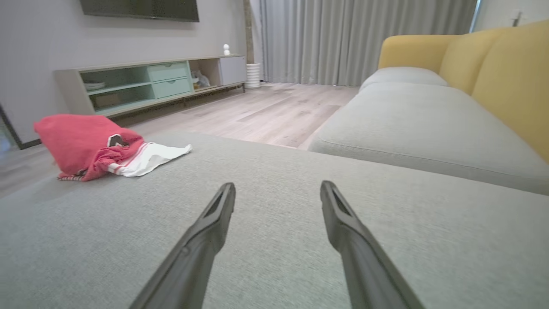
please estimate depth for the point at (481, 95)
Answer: 1023 mm
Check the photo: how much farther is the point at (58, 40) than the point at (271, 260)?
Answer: 1322 mm
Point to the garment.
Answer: (94, 145)
